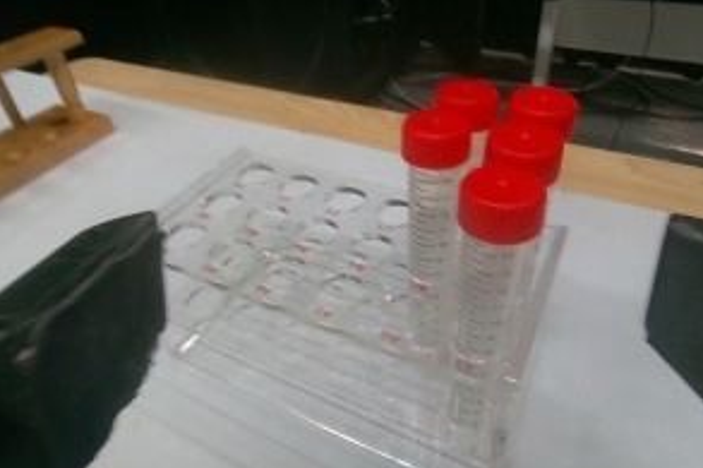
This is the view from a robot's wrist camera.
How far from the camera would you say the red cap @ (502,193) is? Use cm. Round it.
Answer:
12 centimetres.
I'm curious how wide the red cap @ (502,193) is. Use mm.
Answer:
19 millimetres.
